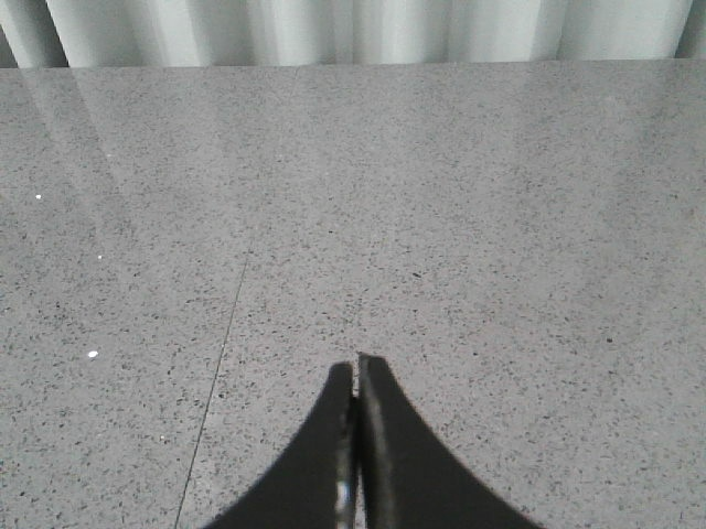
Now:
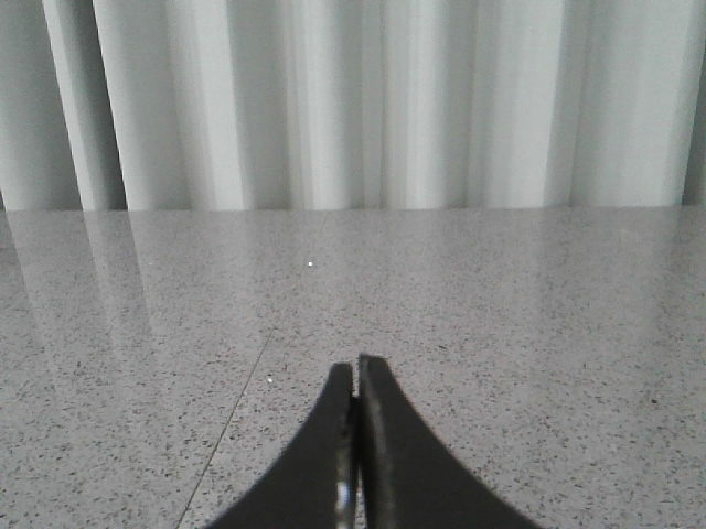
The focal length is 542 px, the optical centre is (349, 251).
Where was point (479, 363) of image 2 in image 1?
[451, 295]
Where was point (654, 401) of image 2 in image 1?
[610, 340]
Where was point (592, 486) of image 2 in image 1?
[543, 441]
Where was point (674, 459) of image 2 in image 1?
[618, 409]
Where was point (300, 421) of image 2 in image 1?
[283, 374]
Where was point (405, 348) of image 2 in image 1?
[381, 277]
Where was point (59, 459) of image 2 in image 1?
[61, 426]
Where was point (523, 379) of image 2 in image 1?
[491, 315]
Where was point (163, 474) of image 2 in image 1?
[162, 441]
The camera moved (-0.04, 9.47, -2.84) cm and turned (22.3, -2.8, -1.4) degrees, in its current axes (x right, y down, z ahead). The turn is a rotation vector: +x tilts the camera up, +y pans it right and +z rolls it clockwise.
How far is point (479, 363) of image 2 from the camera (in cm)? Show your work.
In image 1: (451, 295)
Lens distortion: small
With the camera's turn undone = (451, 295) rotated by (-22.3, 2.8, 1.4) degrees = (489, 532)
Parallax in y = 532 - 363 = 169 px
Pixels from centre = 532 - 251 = 281 px
Depth = (focal length × move down - pixels from centre × move ahead) / parallax = (542 × 9.47 - 281 × (-2.84)) / 169 = (5132.74 - (-798.04)) / 169 = 5930.78 / 169 = 35.1 cm
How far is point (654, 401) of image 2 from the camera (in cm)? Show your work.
In image 1: (610, 340)
Lens distortion: small
With the camera's turn undone = (610, 340) rotated by (-22.3, 2.8, 1.4) degrees = (685, 600)
Parallax in y = 600 - 401 = 199 px
Pixels from centre = 600 - 251 = 349 px
Depth = (focal length × move down - pixels from centre × move ahead) / parallax = (542 × 9.47 - 349 × (-2.84)) / 199 = (5132.74 - (-991.16)) / 199 = 6123.9 / 199 = 30.8 cm
